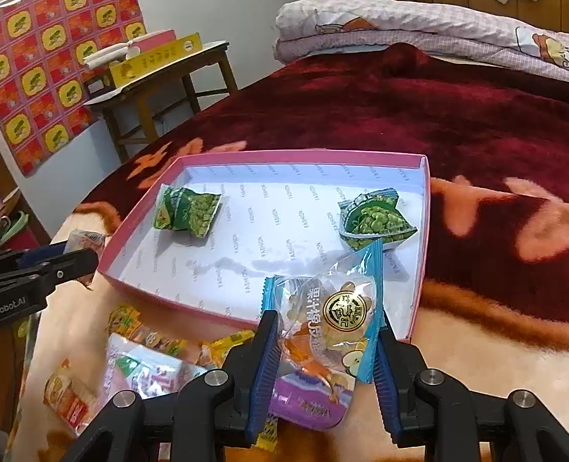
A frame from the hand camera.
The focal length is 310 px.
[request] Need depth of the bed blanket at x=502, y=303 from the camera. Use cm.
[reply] 16.8
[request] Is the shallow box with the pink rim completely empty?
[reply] No, it isn't.
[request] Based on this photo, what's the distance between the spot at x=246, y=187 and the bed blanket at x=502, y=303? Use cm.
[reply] 26.4
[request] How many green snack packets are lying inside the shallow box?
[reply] There are two green packets in the box.
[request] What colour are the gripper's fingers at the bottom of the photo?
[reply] The gripper's fingers are black.
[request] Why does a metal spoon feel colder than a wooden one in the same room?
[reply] Metal conducts heat away from your hand faster than wood does.
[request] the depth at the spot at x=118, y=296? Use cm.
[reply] 27.3
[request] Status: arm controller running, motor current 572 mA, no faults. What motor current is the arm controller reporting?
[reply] 572 mA
